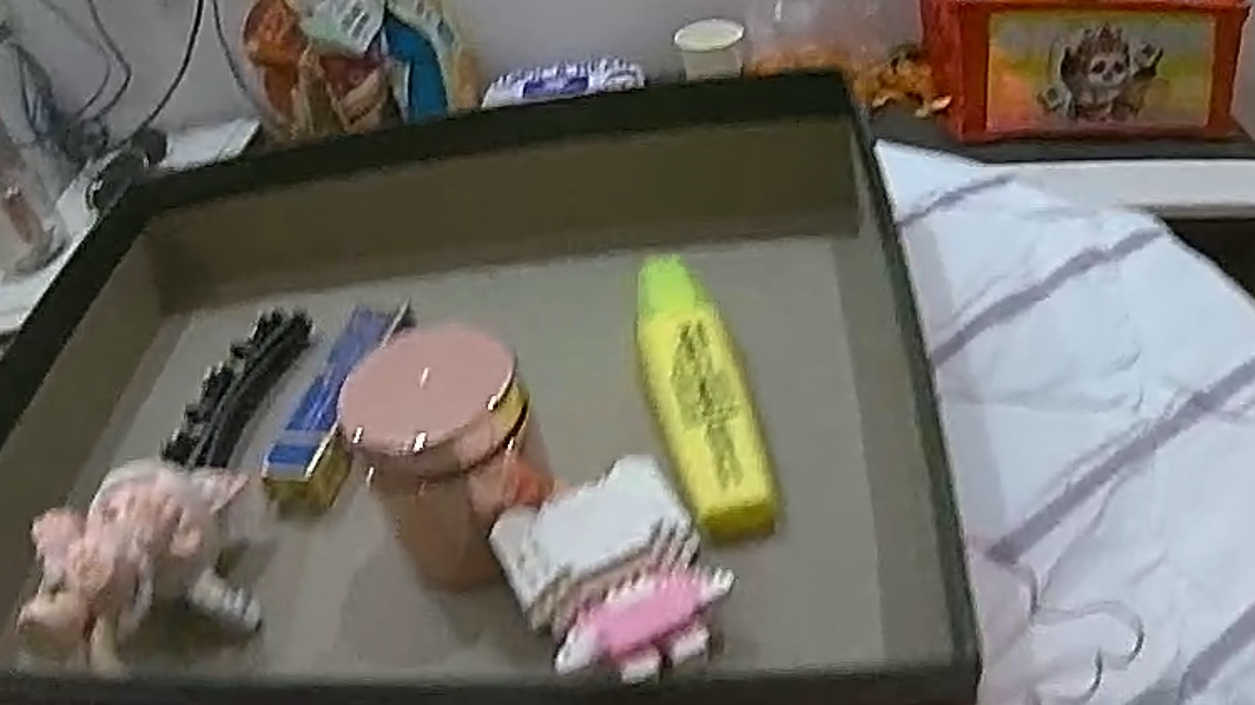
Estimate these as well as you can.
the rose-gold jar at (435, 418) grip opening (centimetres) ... 4.2
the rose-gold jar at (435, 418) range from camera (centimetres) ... 23.8
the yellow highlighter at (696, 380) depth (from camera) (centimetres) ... 28.3
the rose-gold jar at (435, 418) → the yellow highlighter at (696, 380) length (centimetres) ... 8.3
